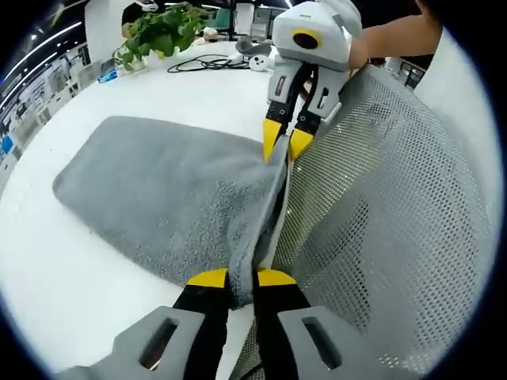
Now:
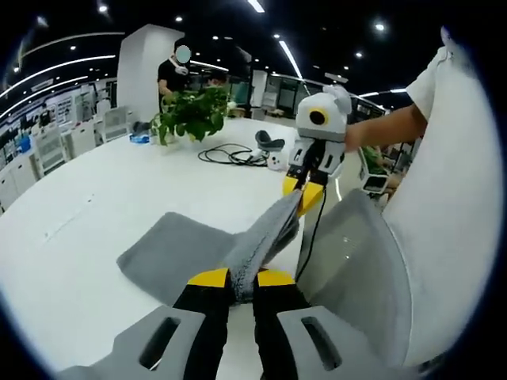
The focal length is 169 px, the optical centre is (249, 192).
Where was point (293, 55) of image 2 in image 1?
out of view
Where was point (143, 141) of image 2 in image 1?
[111, 77]
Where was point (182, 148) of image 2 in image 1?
[151, 69]
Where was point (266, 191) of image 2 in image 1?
[245, 86]
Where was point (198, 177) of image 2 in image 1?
[162, 86]
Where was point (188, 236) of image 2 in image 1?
[134, 142]
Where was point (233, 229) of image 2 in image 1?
[194, 123]
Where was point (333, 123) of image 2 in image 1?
moved
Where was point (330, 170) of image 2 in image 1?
moved
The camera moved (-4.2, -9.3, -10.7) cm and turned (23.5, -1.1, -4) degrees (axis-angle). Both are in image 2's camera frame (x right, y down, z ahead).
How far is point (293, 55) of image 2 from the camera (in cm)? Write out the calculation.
Same point in image 1: out of view, so can't triangulate
Depth ≈ 372.3 cm
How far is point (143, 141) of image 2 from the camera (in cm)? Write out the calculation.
Same point in image 1: (111, 77)
Lens distortion: too large to triangulate
Depth ≈ 77.5 cm
